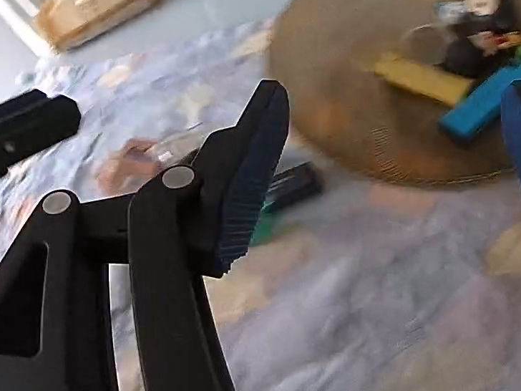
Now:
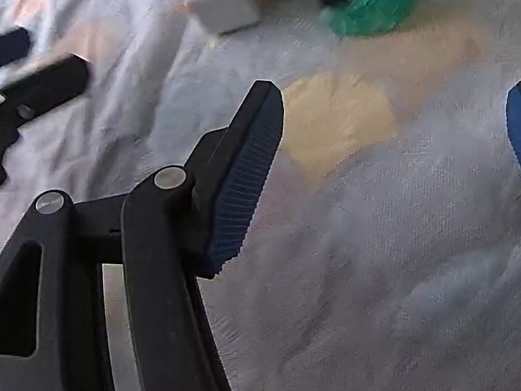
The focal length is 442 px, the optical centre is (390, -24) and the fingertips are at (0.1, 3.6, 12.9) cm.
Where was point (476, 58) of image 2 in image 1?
[307, 260]
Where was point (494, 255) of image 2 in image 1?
[318, 366]
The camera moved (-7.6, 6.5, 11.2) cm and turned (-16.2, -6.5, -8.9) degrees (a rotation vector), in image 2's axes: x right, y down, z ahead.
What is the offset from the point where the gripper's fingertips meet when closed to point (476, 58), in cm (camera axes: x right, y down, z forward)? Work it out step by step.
In image 1: (307, 260)
Lens distortion: too large to triangulate
Depth ≈ 16.2 cm
Right of the camera = (x - centre x) · depth / focal length = (476 - 390) · 16.2 / 442 = 3.2 cm
Down from the camera = (y - centre y) · depth / focal length = (58 - (-24)) · 16.2 / 442 = 3.0 cm
From the fingertips = (right, down, depth) - fingertips = (3.2, 3.0, 16.2) - (0.1, 3.6, 12.9) = (3.1, -0.6, 3.3) cm
Between the fingers? no
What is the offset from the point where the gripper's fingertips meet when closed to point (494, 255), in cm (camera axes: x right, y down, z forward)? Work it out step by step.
In image 1: (318, 366)
Lens distortion: too large to triangulate
Depth ≈ 11.2 cm
Right of the camera ≈ 3.1 cm
Down from the camera ≈ 8.4 cm
From the fingertips = (right, down, depth) - fingertips = (3.1, 8.4, 11.2) - (0.1, 3.6, 12.9) = (3.0, 4.8, -1.7) cm
Between the fingers? no
